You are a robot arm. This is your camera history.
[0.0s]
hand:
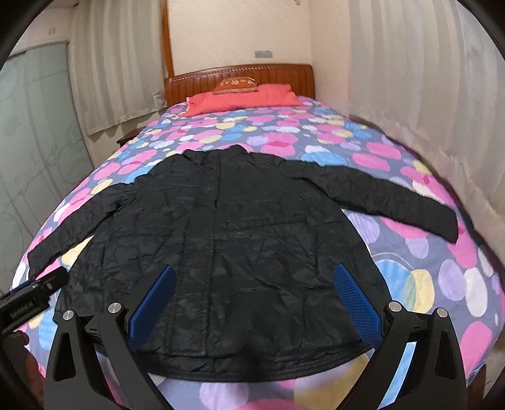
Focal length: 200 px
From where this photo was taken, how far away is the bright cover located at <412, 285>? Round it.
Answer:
Approx. 9 in
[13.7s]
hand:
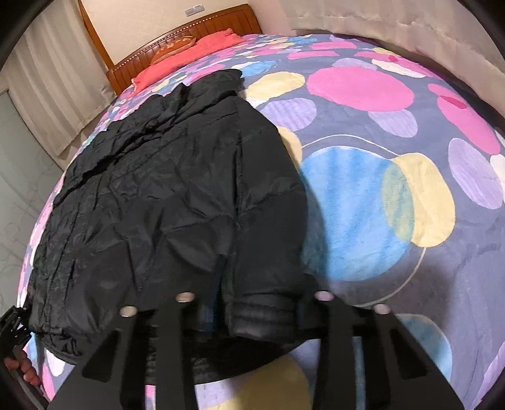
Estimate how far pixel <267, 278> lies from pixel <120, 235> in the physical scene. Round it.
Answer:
Approx. 6 in
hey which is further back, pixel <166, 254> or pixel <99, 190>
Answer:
Pixel <99, 190>
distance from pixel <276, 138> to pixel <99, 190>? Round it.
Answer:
Approx. 11 in
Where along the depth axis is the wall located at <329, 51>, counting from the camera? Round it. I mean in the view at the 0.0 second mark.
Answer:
Approx. 42 in
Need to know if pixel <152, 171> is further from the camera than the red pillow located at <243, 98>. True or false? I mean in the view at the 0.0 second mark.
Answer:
False
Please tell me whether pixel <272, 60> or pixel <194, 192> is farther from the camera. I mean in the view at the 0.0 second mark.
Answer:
Pixel <272, 60>
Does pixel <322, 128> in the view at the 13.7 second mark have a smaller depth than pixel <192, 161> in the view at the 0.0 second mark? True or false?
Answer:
True
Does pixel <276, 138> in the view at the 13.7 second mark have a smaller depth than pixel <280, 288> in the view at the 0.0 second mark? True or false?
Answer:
True
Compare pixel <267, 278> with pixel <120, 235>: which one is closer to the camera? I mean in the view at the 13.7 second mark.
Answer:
Pixel <267, 278>
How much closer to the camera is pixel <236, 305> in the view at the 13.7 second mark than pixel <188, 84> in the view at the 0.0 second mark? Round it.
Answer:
60 in
